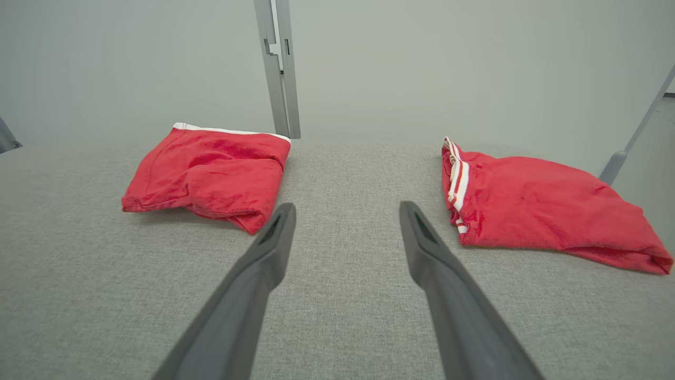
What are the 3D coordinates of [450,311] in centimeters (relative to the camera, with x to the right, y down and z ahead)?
(3.0, 3.2, 6.7)

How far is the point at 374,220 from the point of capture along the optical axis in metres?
0.272

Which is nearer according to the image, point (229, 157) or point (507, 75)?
point (229, 157)

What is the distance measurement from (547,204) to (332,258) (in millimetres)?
224

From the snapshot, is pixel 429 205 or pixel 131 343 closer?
pixel 131 343

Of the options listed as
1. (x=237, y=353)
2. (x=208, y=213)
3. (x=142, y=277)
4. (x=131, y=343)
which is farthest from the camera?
(x=208, y=213)

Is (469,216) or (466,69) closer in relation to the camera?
(469,216)

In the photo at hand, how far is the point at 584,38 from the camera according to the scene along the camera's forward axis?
22.58 inches

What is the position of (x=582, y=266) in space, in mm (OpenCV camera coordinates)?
(225, 71, 229)

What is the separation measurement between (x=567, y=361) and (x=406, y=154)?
11.63 inches

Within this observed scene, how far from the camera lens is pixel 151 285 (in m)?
0.213

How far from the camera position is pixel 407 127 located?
739mm

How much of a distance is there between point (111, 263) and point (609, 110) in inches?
41.81

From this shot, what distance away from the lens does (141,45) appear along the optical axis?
67.0cm

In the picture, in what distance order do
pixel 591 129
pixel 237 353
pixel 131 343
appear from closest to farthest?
1. pixel 237 353
2. pixel 131 343
3. pixel 591 129

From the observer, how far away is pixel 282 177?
340 mm

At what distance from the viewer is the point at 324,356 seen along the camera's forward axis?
0.571ft

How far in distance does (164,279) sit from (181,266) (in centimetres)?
1.6

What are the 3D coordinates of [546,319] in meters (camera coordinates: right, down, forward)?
(0.160, 0.099, 0.191)

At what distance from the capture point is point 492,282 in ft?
0.709

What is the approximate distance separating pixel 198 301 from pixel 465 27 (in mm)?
730

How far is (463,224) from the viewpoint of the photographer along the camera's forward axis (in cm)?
25.1

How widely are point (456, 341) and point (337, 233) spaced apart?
0.647 feet
